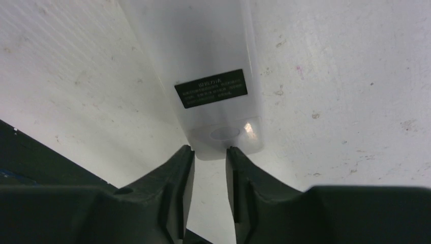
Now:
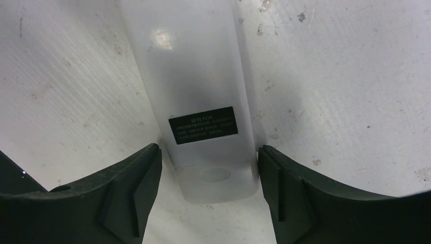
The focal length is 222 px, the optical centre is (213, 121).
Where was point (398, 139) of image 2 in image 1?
[396, 95]
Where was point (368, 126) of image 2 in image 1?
[372, 84]
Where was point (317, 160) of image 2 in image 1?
[316, 114]
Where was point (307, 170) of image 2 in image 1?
on the gripper
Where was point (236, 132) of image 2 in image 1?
[246, 93]
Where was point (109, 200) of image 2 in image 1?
on the gripper
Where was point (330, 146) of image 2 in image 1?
[331, 101]
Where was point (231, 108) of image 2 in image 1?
[241, 70]
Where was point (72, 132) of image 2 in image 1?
[63, 90]
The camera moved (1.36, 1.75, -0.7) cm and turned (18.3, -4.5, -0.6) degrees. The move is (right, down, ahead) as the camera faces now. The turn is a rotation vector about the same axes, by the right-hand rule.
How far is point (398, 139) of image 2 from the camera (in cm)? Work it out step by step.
Match in image 1: (396, 95)
Lens distortion: small
Without the rotation = (396, 95) rotated by (-18.3, 4.5, 0.6) degrees = (431, 170)
Parallax in x = 431 - 398 = 33 px
Pixels from centre = 431 - 213 = 218 px
Depth = (focal length * move right - pixels from centre * move ahead) / parallax = (222 * 1.36 - 218 * (-0.7)) / 33 = (301.92 - (-152.6)) / 33 = 454.52 / 33 = 13.8 cm
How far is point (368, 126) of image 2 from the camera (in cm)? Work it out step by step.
Match in image 1: (372, 84)
Lens distortion: small
Without the rotation = (372, 84) rotated by (-18.3, 4.5, 0.6) degrees = (400, 157)
Parallax in x = 400 - 368 = 32 px
Pixels from centre = 400 - 213 = 187 px
Depth = (focal length * move right - pixels from centre * move ahead) / parallax = (222 * 1.36 - 187 * (-0.7)) / 32 = (301.92 - (-130.9)) / 32 = 432.82 / 32 = 13.5 cm
